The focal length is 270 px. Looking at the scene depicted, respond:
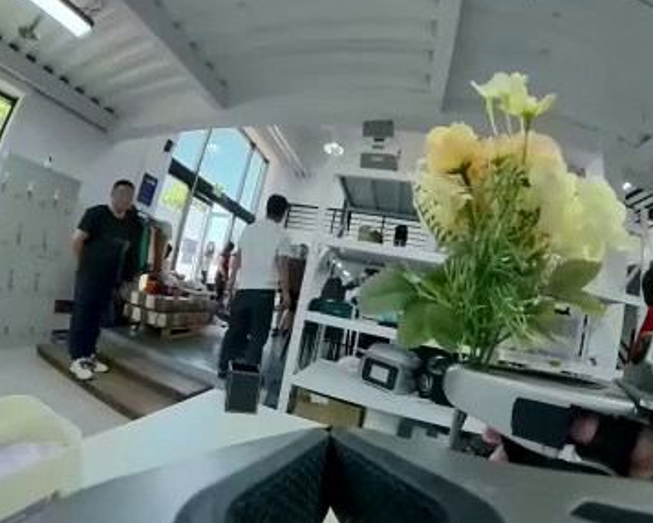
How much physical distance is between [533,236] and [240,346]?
2.23 metres

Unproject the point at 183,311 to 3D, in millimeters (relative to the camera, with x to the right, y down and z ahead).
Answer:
(-1676, 564, 2972)

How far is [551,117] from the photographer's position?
5.708 ft

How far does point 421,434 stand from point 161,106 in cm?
382.8

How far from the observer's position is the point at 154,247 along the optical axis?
3.39 m

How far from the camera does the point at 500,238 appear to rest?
0.473 feet

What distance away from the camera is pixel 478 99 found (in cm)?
188.8

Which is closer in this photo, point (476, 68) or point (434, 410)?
point (434, 410)

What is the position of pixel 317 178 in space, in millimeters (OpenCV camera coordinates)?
(-254, -2365, 7738)

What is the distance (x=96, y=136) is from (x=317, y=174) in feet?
18.86

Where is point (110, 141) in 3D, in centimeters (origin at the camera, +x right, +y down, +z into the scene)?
(-269.4, -159.0, 286.9)

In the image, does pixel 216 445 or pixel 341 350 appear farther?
pixel 341 350

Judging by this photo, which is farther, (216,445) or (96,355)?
(96,355)

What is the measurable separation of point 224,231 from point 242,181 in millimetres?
1289

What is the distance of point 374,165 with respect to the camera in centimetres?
174.7

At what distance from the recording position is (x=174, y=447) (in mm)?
414

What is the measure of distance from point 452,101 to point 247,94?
69.65 inches

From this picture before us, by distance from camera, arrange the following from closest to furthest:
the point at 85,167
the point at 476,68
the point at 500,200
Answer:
the point at 500,200
the point at 476,68
the point at 85,167

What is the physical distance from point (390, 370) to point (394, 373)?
0.03 metres

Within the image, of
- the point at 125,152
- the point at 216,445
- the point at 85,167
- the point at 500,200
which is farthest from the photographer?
the point at 125,152

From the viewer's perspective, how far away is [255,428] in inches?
22.25

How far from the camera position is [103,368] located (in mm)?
1795

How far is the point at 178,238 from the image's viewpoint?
4.52 m
